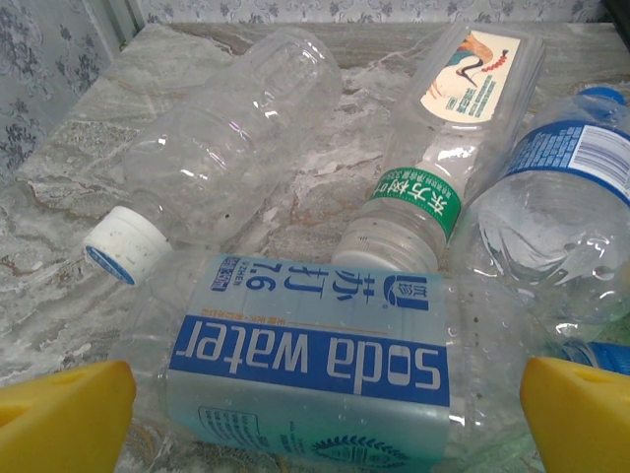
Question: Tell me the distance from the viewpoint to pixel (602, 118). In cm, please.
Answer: 17.6 centimeters

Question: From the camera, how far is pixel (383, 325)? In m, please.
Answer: 0.109 meters

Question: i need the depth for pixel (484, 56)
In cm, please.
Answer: 19.0 centimeters

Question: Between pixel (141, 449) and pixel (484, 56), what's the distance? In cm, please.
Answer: 23.0 centimeters

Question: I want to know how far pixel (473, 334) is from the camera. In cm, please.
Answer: 11.0 centimeters

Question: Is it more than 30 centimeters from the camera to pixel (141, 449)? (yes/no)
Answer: No

